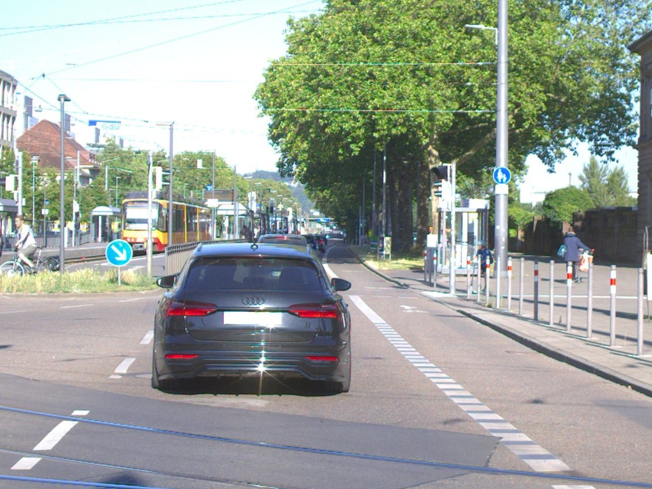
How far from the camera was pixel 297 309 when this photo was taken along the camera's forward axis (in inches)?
571

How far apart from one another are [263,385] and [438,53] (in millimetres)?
57186

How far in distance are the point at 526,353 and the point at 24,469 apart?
44.1ft

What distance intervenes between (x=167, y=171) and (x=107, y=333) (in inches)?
761

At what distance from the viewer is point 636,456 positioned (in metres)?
11.4

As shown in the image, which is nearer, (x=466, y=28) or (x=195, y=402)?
(x=195, y=402)

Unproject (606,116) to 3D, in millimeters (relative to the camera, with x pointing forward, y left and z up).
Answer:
(78010, -13289, 6035)

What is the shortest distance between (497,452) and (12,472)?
337 centimetres

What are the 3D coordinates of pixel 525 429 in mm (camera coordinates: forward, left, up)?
(12929, -1567, -1442)

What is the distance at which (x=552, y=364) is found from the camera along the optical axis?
20909mm

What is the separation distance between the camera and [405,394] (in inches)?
628

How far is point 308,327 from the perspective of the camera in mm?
14469

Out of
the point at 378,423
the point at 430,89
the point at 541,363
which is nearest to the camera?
the point at 378,423

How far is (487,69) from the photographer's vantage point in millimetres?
69961

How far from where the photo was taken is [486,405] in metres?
15.0

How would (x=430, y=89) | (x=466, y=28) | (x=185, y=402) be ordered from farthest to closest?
(x=466, y=28) → (x=430, y=89) → (x=185, y=402)

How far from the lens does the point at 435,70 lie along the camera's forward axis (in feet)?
235

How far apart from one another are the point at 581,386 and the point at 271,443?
21.8 feet

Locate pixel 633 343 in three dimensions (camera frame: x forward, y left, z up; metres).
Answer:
(23.31, -4.36, -1.40)

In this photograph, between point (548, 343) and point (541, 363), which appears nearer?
point (541, 363)

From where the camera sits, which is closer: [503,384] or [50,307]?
[503,384]

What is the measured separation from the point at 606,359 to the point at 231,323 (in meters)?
7.93

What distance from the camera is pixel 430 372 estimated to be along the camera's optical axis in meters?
18.9
